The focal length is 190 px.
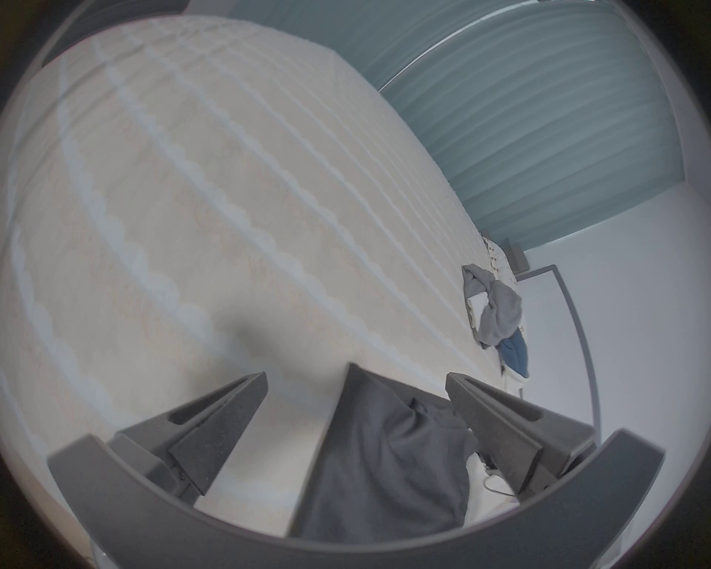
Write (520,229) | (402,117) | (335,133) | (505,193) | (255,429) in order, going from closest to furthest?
(255,429) < (335,133) < (402,117) < (505,193) < (520,229)

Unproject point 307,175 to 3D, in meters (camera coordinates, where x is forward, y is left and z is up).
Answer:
(0.201, 0.054, 0.126)

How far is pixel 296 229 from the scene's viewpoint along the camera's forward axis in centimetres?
17.0

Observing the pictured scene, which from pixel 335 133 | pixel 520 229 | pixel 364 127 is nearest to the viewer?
pixel 335 133

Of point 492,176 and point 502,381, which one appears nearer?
point 502,381

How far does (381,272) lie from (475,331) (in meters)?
0.346

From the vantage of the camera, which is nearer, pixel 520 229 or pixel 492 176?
pixel 492 176

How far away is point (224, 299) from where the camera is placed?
114 millimetres

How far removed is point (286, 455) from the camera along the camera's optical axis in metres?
0.102

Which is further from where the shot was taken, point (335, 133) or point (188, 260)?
point (335, 133)

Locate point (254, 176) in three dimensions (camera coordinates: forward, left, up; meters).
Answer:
(0.153, 0.093, 0.101)

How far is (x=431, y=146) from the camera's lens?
1075 mm

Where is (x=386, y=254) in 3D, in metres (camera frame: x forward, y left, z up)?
(0.257, -0.043, 0.041)

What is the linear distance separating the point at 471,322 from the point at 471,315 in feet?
0.055

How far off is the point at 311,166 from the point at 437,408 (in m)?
0.350

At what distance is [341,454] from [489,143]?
1594 millimetres

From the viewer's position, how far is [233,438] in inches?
2.17

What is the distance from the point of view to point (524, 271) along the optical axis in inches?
48.07

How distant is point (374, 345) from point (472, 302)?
0.353m

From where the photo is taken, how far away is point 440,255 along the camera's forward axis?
16.06 inches

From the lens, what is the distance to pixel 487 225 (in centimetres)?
136.5

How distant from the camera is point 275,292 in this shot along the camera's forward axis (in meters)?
0.140

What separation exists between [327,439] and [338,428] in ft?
0.041
